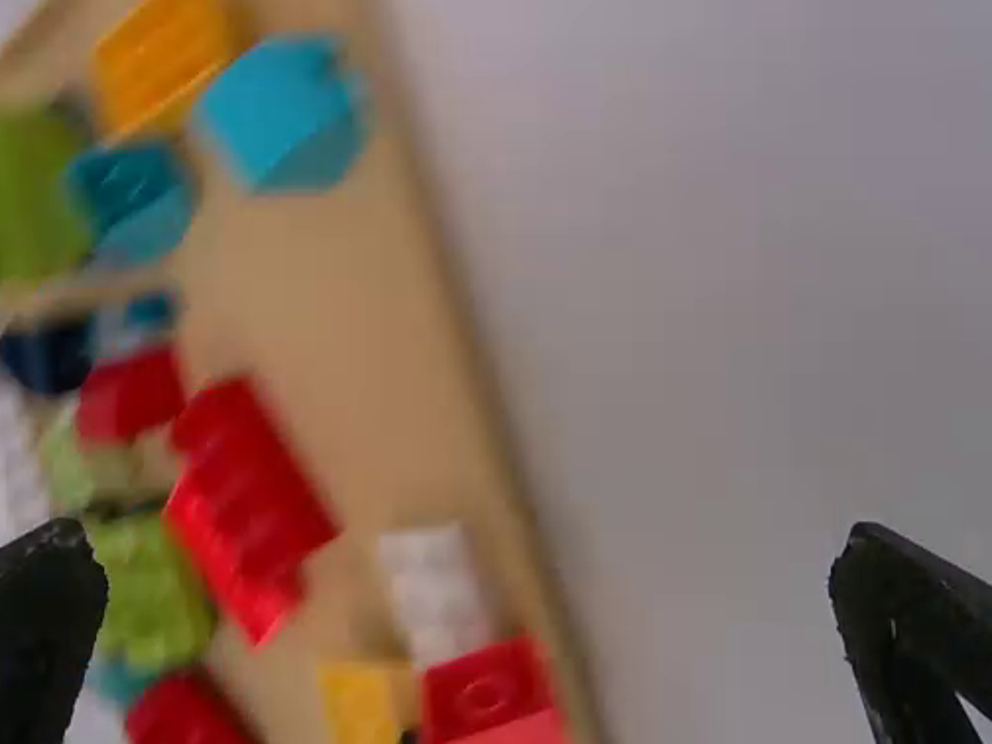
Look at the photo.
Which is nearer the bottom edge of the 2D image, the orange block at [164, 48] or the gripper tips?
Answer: the gripper tips
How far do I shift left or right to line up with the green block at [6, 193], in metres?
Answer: 0.151 to the left
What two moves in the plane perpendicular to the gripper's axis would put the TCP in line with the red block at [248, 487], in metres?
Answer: 0.068 to the left, then 0.093 down
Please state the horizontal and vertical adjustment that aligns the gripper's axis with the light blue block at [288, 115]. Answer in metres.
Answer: 0.044 to the left, then 0.026 up
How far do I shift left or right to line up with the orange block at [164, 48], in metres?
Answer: 0.088 to the left
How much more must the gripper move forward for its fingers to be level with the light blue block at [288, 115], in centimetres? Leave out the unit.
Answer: 12.6
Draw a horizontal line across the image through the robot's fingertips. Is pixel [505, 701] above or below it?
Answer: below
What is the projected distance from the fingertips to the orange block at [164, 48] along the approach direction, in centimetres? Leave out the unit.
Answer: 16.3
